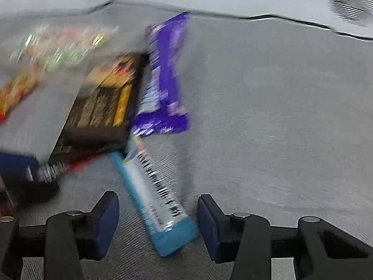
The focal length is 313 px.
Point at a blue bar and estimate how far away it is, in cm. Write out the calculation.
Location: (154, 200)
Edges: (135, 206), (168, 185)
Apparent span = sqrt((168 - 135)^2 + (206 - 185)^2) = 39 px
Actual span ≈ 2.2 cm
Depth = focal length * actual span / apparent span = 313 * 2.2 / 39 = 17.7 cm
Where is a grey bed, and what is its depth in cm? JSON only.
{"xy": [327, 148], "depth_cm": 19.2}
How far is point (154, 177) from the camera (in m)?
0.180
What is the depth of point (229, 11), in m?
0.302
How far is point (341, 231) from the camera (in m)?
0.080
